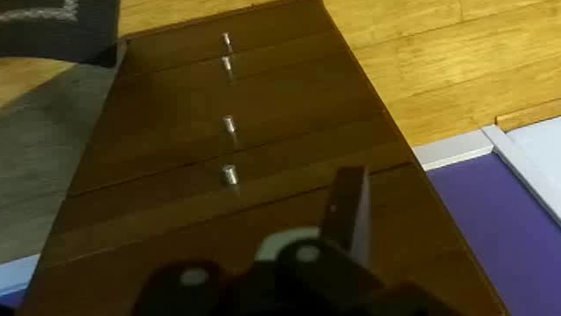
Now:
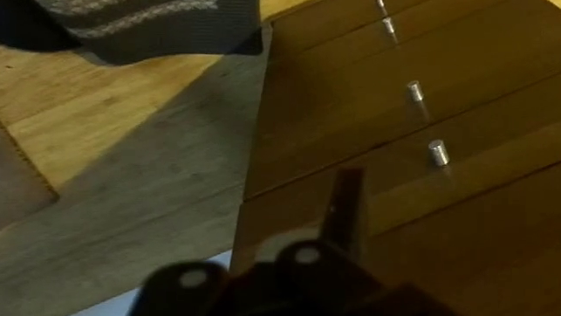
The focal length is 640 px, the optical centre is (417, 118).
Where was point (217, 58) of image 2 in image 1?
[70, 66]
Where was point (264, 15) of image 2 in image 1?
[122, 32]
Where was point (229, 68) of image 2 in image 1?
[80, 76]
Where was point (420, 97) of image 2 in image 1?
[232, 128]
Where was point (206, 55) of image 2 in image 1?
[58, 61]
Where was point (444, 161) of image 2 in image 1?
[233, 181]
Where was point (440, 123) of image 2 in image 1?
[240, 152]
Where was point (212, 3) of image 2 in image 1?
[71, 14]
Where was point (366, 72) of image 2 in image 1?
[197, 101]
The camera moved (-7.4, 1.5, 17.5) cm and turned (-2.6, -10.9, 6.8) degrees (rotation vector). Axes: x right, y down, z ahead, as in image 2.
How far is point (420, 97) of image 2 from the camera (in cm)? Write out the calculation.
In image 1: (232, 128)
Lens distortion: small
Corrected for the turn = (232, 128) rotated by (2.6, 10.9, -6.8) degrees = (359, 113)
Parallax in x = 359 - 420 = -61 px
Pixels from centre = 359 - 417 = -58 px
Depth = (focal length · move right - pixels from centre · move ahead) / parallax = (640 · (-7.4) - (-58) · 17.5) / (-61) = (-4736 - (-1015)) / (-61) = -3721 / (-61) = 61.0 cm
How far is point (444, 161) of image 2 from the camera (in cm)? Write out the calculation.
In image 1: (233, 181)
Lens distortion: small
Corrected for the turn = (233, 181) rotated by (2.6, 10.9, -6.8) degrees = (366, 164)
Parallax in x = 366 - 444 = -78 px
Pixels from centre = 366 - 417 = -51 px
Depth = (focal length · move right - pixels from centre · move ahead) / parallax = (640 · (-7.4) - (-51) · 17.5) / (-78) = (-4736 - (-892.5)) / (-78) = -3843.5 / (-78) = 49.3 cm
